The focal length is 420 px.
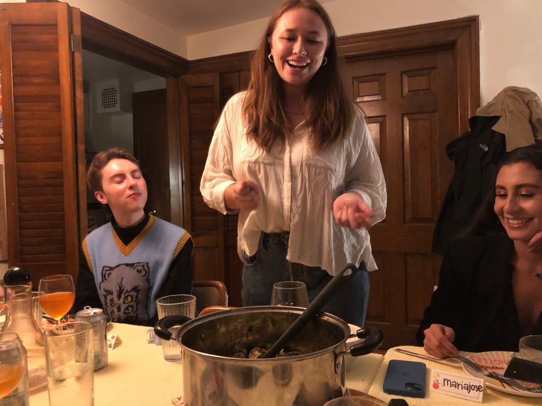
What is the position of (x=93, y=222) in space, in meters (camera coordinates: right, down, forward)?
(-1.83, 0.20, 4.38)

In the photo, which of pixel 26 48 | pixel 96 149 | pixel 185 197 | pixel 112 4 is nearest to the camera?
pixel 26 48

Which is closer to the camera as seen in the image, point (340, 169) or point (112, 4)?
point (340, 169)

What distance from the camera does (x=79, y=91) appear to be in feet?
7.38

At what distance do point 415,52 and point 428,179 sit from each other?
819 millimetres

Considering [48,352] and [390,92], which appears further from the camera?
[390,92]

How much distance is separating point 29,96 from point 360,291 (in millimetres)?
1933

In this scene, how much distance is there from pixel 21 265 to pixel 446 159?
2.53 meters

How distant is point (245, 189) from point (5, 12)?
1881 mm

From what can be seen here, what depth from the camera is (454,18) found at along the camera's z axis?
255 cm

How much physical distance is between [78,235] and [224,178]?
1313mm

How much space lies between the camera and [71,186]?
2191mm

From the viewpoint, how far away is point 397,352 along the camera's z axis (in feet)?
3.13

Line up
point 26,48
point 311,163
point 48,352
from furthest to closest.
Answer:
point 26,48
point 311,163
point 48,352

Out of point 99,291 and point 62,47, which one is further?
point 62,47

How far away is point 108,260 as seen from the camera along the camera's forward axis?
65.1 inches

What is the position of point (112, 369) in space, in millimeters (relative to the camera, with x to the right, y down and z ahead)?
(-340, 359, 913)

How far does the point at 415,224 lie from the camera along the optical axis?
2.78 m

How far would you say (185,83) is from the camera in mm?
3283

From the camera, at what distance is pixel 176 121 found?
10.9 feet

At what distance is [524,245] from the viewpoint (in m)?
1.24

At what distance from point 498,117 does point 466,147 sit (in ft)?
0.73

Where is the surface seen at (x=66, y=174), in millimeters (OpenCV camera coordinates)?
(-1056, -147, 2191)
